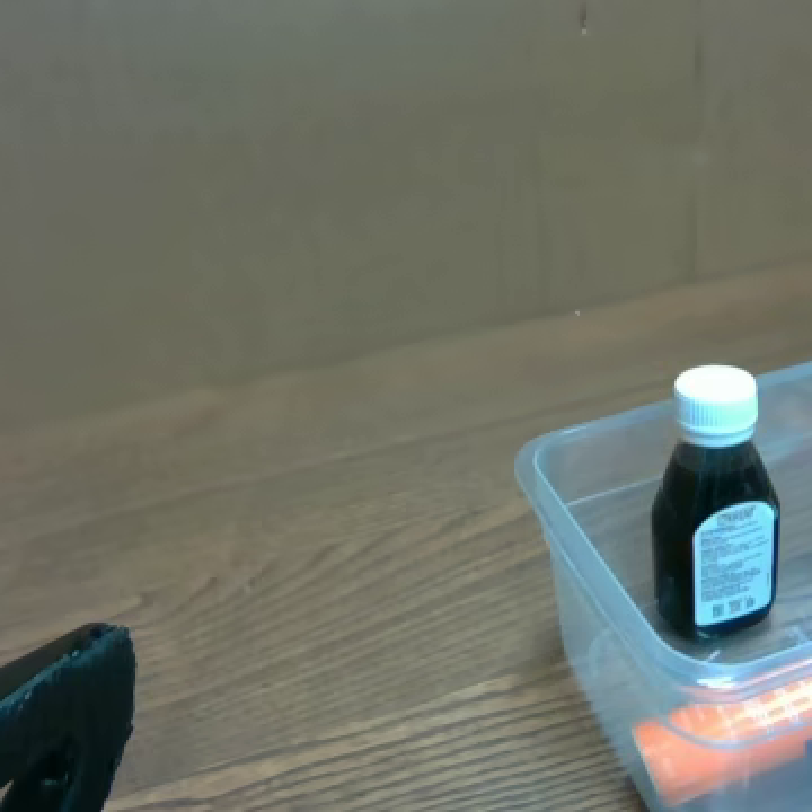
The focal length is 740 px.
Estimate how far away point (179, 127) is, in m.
0.506
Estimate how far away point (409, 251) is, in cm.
59.1
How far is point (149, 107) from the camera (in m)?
0.495
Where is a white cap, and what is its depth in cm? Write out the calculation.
Location: (716, 391)
Edges: (677, 406), (756, 406)
Size in pixels = 756 - 677 = 79 px
True size ≈ 2.8 cm
Distance from the camera = focal length * true size / size in pixels = 740 * 2.8 / 79 = 26.2 cm
